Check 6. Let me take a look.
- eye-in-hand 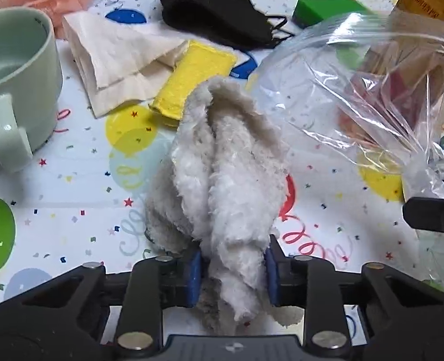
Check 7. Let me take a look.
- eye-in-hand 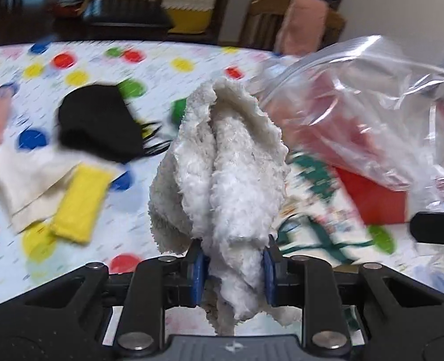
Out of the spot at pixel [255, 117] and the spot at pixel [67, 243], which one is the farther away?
spot at pixel [67, 243]
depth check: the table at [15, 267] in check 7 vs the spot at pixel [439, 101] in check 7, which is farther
table at [15, 267] in check 7
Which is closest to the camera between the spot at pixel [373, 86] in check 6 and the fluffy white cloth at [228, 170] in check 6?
fluffy white cloth at [228, 170] in check 6
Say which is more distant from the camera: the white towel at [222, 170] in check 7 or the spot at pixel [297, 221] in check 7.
spot at pixel [297, 221] in check 7
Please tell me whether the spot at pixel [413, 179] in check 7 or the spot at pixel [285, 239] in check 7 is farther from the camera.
spot at pixel [285, 239] in check 7
